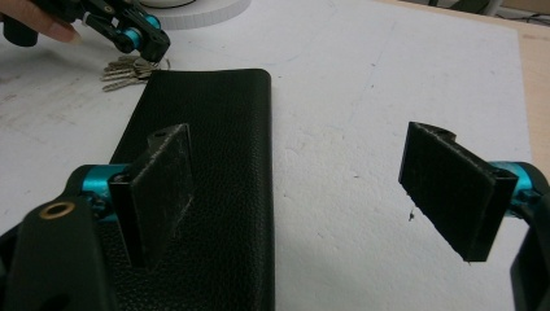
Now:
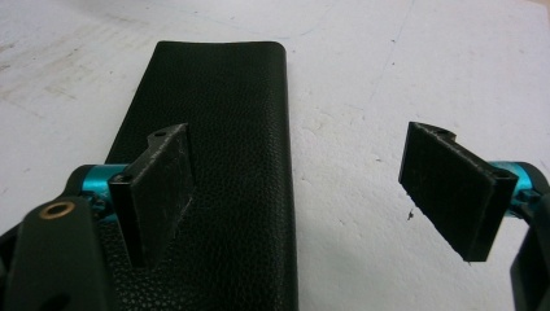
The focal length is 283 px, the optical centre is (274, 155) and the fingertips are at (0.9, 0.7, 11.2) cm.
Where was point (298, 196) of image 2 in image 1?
[280, 212]
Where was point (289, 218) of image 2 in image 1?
[268, 231]
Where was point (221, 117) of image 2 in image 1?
[208, 139]
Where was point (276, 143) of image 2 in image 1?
[258, 162]
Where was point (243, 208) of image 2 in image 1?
[226, 223]
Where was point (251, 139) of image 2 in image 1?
[235, 159]
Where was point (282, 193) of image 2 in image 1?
[262, 209]
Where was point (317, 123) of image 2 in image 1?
[299, 143]
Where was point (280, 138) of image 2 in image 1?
[262, 157]
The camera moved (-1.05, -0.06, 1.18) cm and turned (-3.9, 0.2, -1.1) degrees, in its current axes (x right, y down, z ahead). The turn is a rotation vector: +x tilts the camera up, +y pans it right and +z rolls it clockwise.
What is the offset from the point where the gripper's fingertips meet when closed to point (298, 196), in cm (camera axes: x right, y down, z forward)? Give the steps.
In image 1: (280, 212)
Lens distortion: small
Without the rotation = (280, 212) rotated by (3.9, -0.2, 1.1) degrees = (278, 192)
Disparity in x = 278 − 298 = -20 px
Pixels from centre = 278 − 274 = 4 px
Depth = (focal length × move right − pixels from centre × move ahead) / disparity = (283 × (-1.05) − 4 × 1.18) / (-20) = (-297.15 − 4.72) / (-20) = -301.87 / (-20) = 15.1 cm
Right of the camera = (x − centre x) × depth / focal length = (298 − 274) × 15.1 / 283 = 1.3 cm
Down from the camera = (y − centre y) × depth / focal length = (196 − 155) × 15.1 / 283 = 2.2 cm
From the fingertips = (right, down, depth) − fingertips = (1.3, 2.2, 15.1) − (0.9, 0.7, 11.2) = (0.4, 1.5, 3.9) cm
Between the fingers? no
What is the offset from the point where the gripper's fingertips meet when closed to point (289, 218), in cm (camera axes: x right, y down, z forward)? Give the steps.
In image 1: (268, 231)
Lens distortion: small
Without the rotation = (268, 231) rotated by (3.9, -0.2, 1.1) degrees = (266, 211)
Disparity in x = 266 − 289 = -23 px
Pixels from centre = 266 − 274 = -8 px
Depth = (focal length × move right − pixels from centre × move ahead) / disparity = (283 × (-1.05) − (-8) × 1.18) / (-23) = (-297.15 − (-9.44)) / (-23) = -287.71 / (-23) = 12.5 cm
Right of the camera = (x − centre x) × depth / focal length = (289 − 274) × 12.5 / 283 = 0.7 cm
Down from the camera = (y − centre y) × depth / focal length = (218 − 155) × 12.5 / 283 = 2.8 cm
From the fingertips = (right, down, depth) − fingertips = (0.7, 2.8, 12.5) − (0.9, 0.7, 11.2) = (-0.2, 2.1, 1.3) cm
Between the fingers? no
